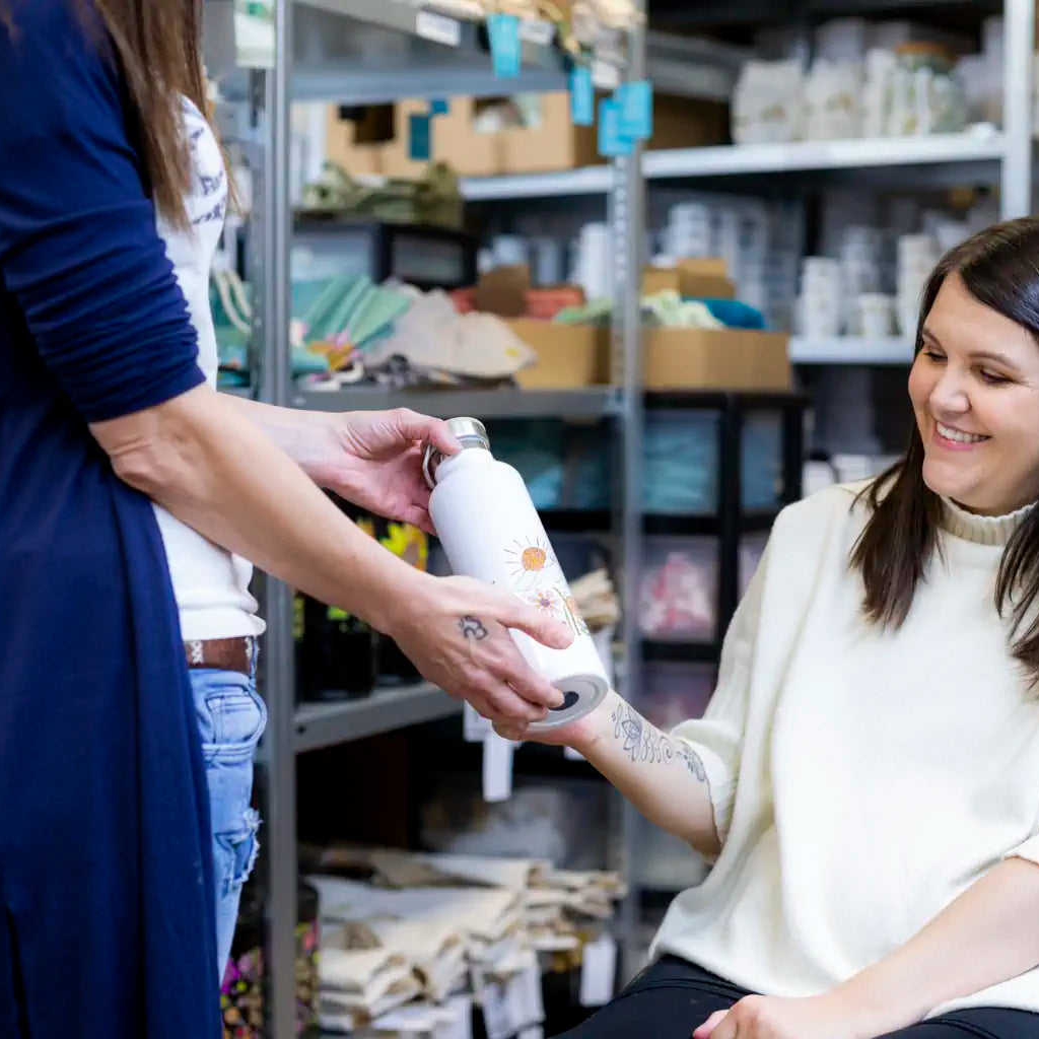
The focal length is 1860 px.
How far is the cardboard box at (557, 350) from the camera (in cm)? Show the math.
Endpoints: (512, 330), (608, 330)
True size ≈ 17.2 cm
Size in pixels = 608 − 512 = 96 px
Distance = focal length × true size ÷ size in pixels = 1860 × 17.2 ÷ 96 = 333.2 cm
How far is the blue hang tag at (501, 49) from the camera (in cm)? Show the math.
Endpoints: (502, 12), (505, 77)
True size ≈ 9.9 cm
Size in pixels = √((505 − 502)² + (77 − 12)²) = 65 px
Distance = focal length × true size ÷ size in pixels = 1860 × 9.9 ÷ 65 = 283.3 cm
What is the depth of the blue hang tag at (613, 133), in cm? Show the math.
Endpoints: (601, 99), (624, 156)
True size ≈ 10.9 cm
Size in pixels = √((624 − 601)² + (156 − 99)²) = 61 px
Distance = focal length × true size ÷ size in pixels = 1860 × 10.9 ÷ 61 = 332.4 cm
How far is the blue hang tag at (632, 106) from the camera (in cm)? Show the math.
Endpoints: (639, 80), (639, 140)
True size ≈ 10.6 cm
Size in pixels = 140 − 80 = 60 px
Distance = focal length × true size ÷ size in pixels = 1860 × 10.6 ÷ 60 = 328.6 cm
